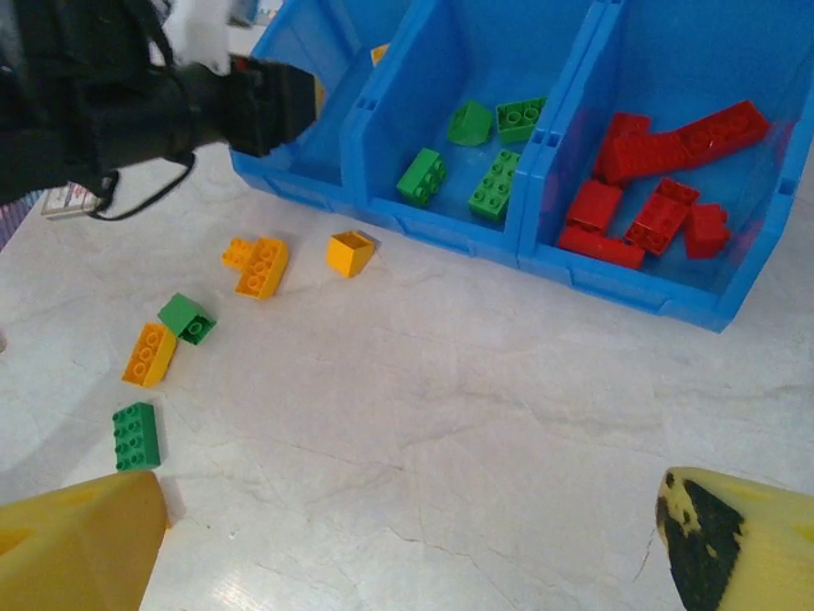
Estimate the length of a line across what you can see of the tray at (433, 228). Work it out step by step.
Physical size ~ 45.5 cm
Edge pixels: (233, 165), (804, 165)
Apparent size = 804 - 233 = 571 px
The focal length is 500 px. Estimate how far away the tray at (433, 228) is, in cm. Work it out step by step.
Distance from the camera = focal length * physical size / apparent size = 500 * 45.5 / 571 = 39.8 cm
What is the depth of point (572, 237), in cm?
40.7
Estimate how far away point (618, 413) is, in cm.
37.9
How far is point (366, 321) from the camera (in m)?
0.468
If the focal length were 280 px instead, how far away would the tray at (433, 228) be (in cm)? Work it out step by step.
Distance from the camera = focal length * physical size / apparent size = 280 * 45.5 / 571 = 22.3 cm
